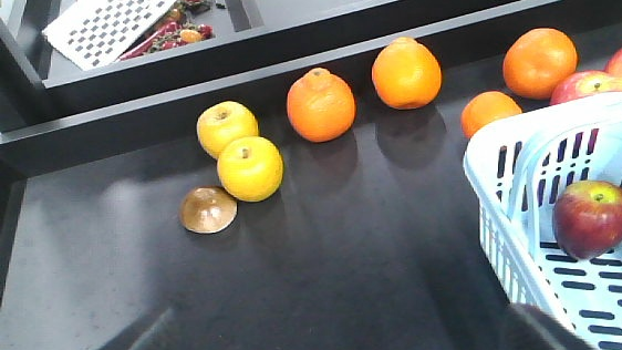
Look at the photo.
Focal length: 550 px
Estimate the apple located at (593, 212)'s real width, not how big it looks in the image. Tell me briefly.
My estimate is 79 mm.

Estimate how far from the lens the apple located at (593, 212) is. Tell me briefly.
Maybe 538 mm.

